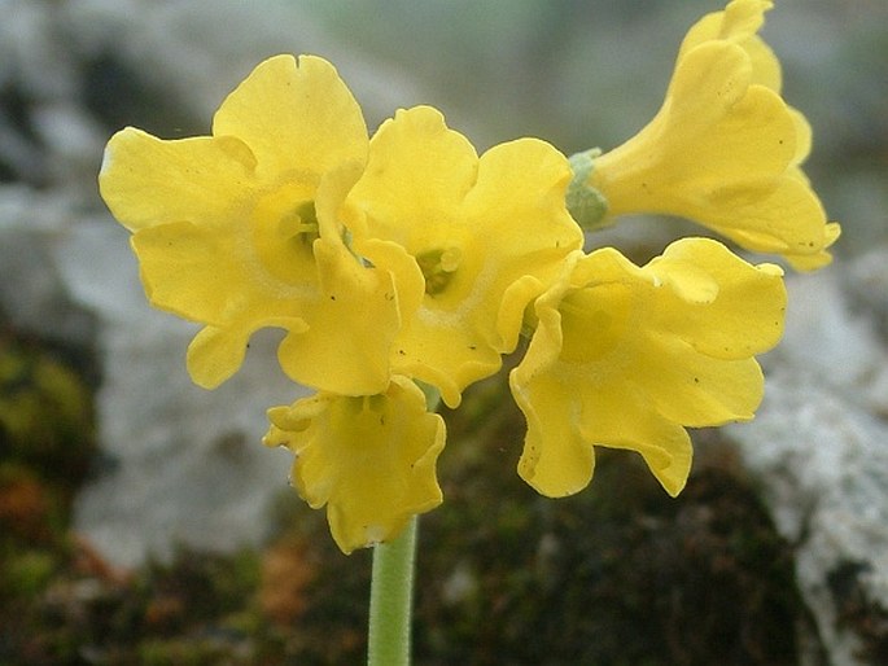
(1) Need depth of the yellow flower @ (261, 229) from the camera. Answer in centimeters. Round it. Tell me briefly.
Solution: Approximately 13 cm.
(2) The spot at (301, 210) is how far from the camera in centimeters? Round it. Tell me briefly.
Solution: Approximately 13 cm.
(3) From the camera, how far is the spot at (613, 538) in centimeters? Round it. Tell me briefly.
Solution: About 18 cm from the camera.
